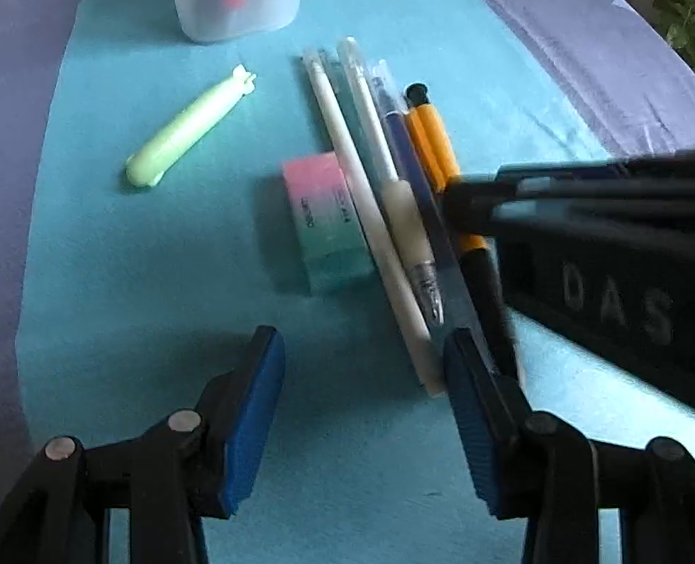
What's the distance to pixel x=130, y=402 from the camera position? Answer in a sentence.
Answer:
That's 11.7cm.
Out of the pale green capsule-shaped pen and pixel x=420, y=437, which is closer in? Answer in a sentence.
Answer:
The nearer one is pixel x=420, y=437.
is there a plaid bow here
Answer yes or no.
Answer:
No
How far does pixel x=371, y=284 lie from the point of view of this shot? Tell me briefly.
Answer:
Maybe 13.6cm.
